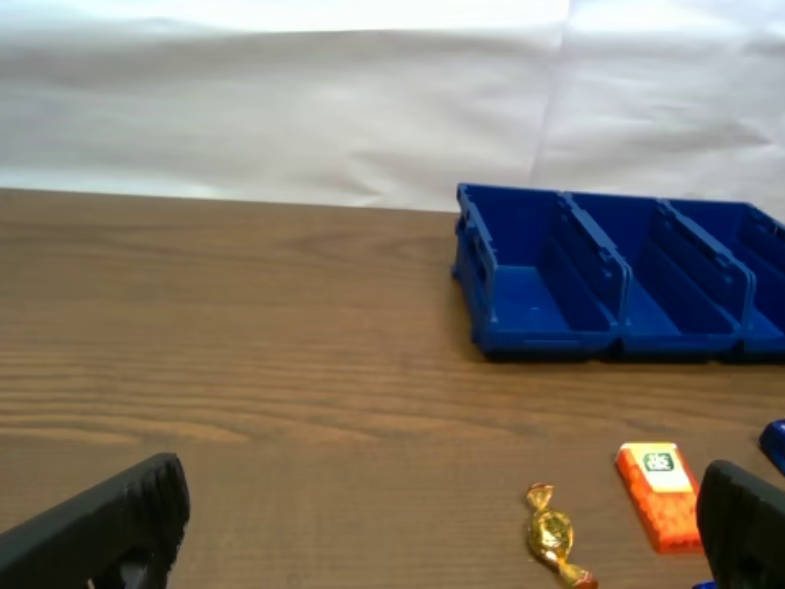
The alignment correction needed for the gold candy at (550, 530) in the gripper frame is 5.3 centimeters right and 15.4 centimeters down.
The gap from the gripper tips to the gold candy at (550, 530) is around 20.3 centimeters.
